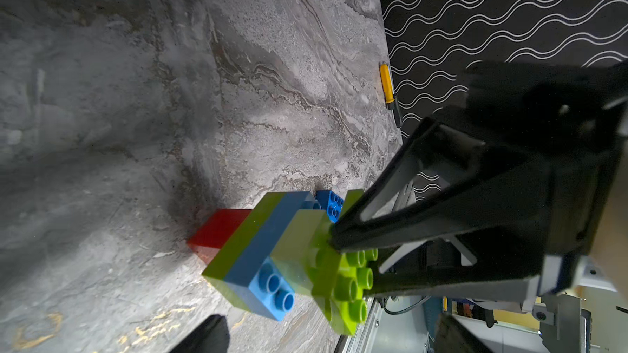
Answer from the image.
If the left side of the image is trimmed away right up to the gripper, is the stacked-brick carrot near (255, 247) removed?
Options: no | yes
yes

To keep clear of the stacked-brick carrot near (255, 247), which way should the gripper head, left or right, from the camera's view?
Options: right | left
right

